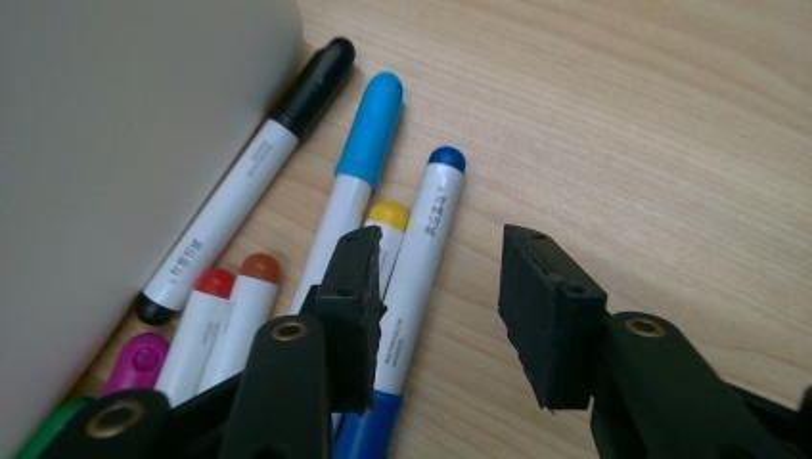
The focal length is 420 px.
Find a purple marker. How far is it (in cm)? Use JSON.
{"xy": [136, 370], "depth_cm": 14.2}
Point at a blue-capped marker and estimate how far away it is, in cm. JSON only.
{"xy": [359, 167], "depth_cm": 15.3}
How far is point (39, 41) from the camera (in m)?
0.086
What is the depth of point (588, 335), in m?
0.071
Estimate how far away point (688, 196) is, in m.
0.154
